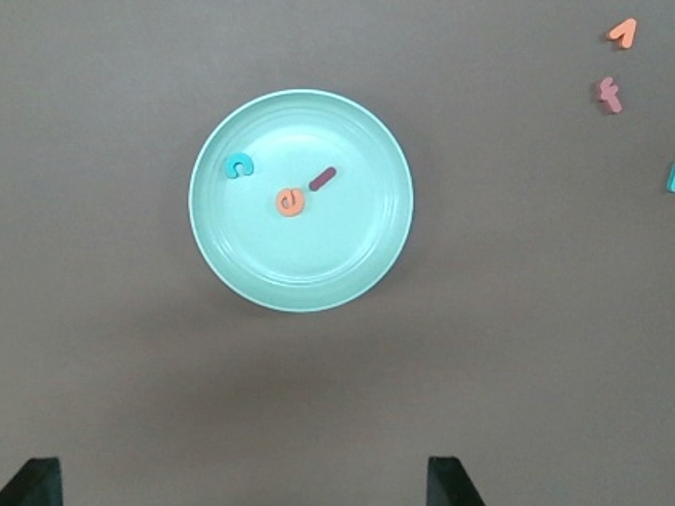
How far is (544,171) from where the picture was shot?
1.933 feet

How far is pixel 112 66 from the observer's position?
1.730 ft

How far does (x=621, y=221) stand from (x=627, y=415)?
19.7 cm

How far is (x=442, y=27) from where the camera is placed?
0.555 metres

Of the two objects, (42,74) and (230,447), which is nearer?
(42,74)

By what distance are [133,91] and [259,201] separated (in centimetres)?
14.9

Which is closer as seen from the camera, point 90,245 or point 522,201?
point 90,245

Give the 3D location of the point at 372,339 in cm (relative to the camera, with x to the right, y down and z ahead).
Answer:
(3.3, 8.2, 60.0)

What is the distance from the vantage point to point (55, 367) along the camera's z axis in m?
0.570

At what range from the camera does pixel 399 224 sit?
1.833 feet

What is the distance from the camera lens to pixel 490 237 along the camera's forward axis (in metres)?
0.595

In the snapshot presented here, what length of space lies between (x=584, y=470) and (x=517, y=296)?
19.8 cm

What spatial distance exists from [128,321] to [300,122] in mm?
245

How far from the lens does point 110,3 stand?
0.518 meters

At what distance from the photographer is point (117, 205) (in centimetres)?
55.0

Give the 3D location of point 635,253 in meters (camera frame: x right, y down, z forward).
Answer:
(0.284, 0.000, 0.613)

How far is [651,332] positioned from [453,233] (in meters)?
0.223

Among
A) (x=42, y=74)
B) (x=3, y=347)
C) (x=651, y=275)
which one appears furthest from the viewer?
(x=651, y=275)

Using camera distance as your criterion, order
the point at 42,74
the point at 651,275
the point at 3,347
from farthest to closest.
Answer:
the point at 651,275, the point at 3,347, the point at 42,74

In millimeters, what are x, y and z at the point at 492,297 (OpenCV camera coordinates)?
(147, 42, 606)

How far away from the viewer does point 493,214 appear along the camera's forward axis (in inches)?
23.27

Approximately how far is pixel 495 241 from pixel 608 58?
7.65 inches
